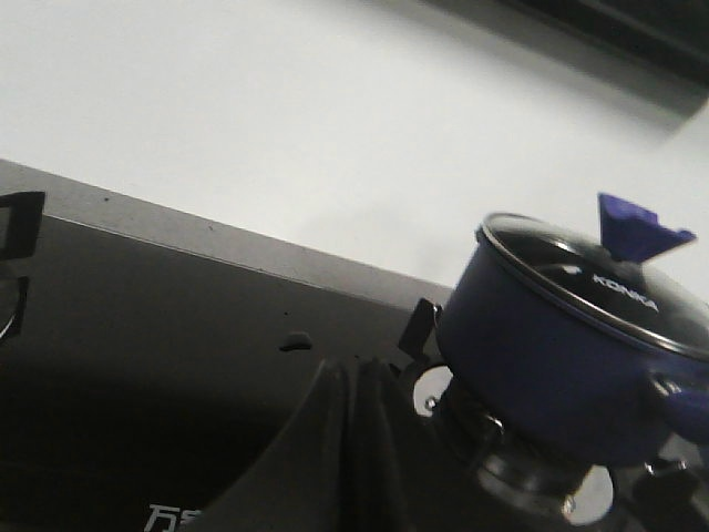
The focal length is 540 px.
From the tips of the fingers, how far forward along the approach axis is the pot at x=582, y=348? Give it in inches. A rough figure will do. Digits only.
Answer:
6
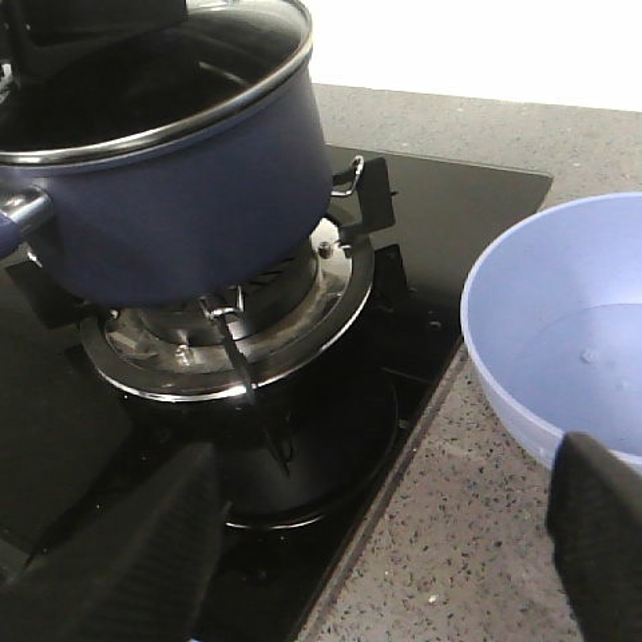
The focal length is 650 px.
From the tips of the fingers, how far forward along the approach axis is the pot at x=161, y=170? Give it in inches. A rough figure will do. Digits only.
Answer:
6
